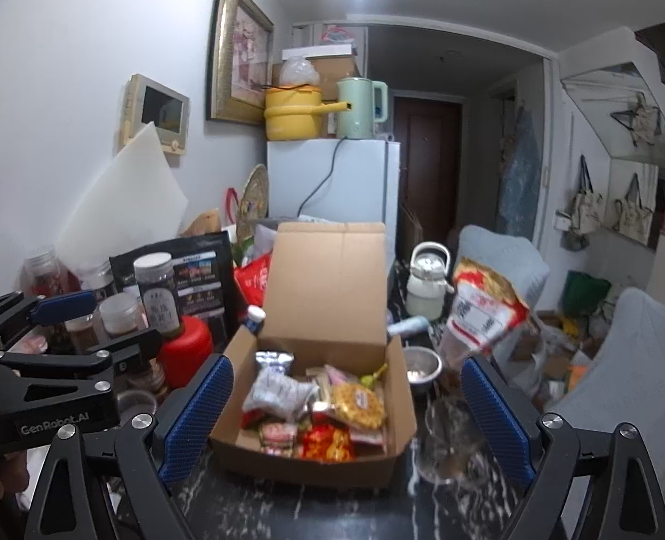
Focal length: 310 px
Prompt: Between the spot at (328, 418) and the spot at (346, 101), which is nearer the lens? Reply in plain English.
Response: The spot at (328, 418), it seems.

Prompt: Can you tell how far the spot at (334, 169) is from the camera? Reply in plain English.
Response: Depth: 109.8 cm.

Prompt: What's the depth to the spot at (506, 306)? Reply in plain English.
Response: I'd estimate 41.7 cm.

